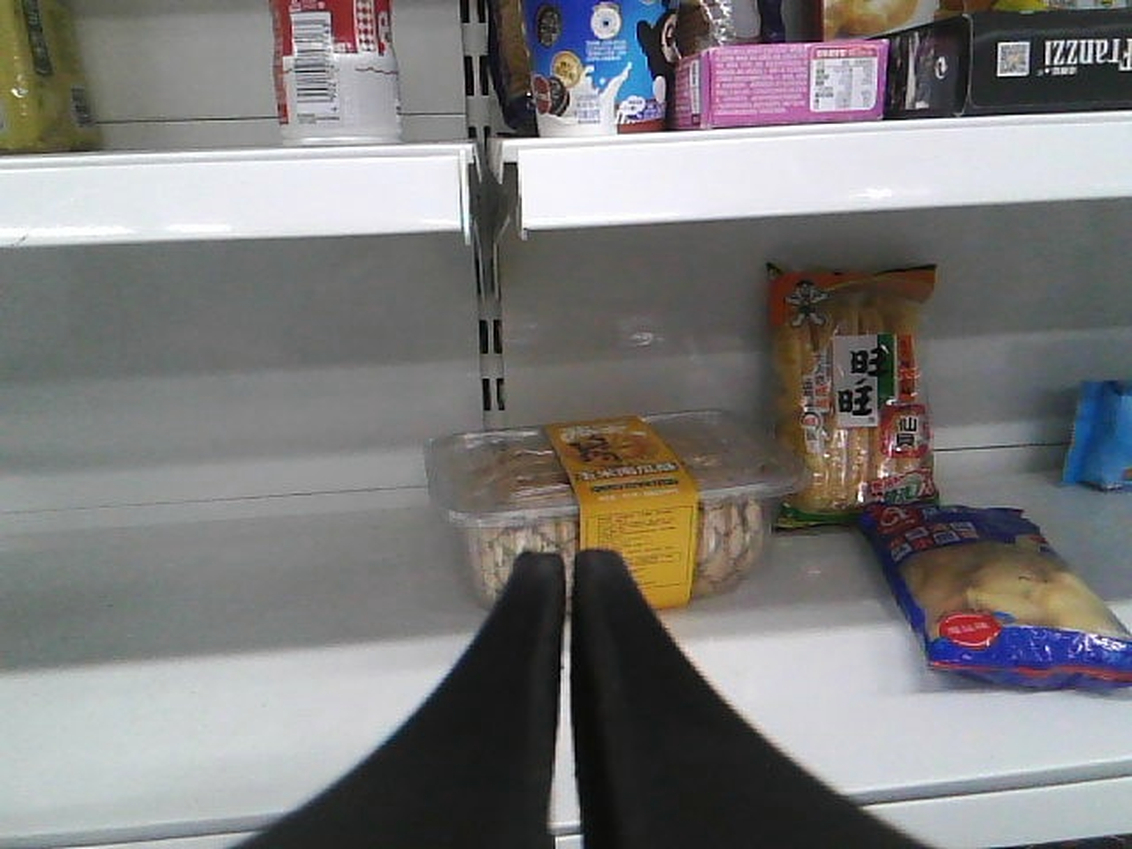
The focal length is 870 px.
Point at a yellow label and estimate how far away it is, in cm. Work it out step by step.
Position in the image: (634, 490)
Opposite edges: (581, 525), (697, 490)
Size in the image = sqrt((697 - 581)^2 + (525 - 490)^2) = 121 px
True size ≈ 7.3 cm
Depth = focal length * true size / size in the image = 870 * 7.3 / 121 = 52.5 cm
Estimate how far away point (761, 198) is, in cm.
31.5
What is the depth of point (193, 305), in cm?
67.5
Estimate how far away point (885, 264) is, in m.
0.72
